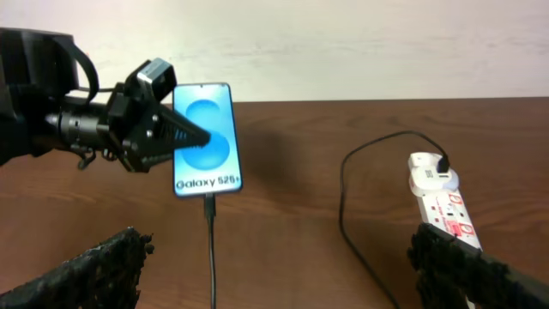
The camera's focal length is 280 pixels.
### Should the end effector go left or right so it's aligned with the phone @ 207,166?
left

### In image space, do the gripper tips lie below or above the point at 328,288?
above

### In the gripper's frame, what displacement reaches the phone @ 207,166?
left by 0.073 m / down by 0.070 m / forward by 0.204 m

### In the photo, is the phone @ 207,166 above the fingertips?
yes

